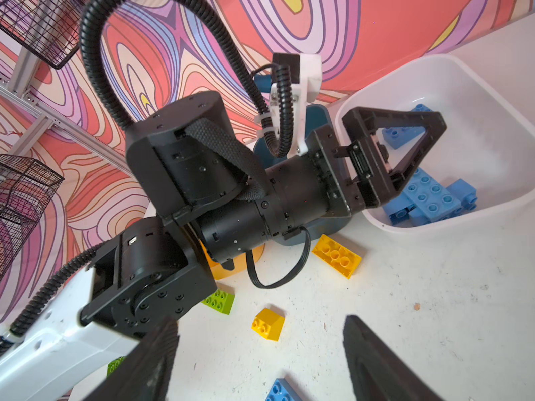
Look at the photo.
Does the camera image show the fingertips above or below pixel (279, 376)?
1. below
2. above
2
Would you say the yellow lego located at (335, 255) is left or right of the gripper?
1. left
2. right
2
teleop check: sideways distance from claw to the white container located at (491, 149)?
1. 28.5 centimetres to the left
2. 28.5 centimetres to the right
2
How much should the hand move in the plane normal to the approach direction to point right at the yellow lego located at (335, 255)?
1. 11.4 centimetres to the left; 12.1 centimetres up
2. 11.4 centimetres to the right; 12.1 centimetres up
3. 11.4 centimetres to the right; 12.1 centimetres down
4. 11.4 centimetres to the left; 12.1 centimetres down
3
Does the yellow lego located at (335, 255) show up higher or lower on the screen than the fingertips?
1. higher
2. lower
1
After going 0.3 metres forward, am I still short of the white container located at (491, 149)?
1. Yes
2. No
2
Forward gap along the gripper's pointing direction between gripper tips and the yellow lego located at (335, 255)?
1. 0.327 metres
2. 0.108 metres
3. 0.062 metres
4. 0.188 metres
4
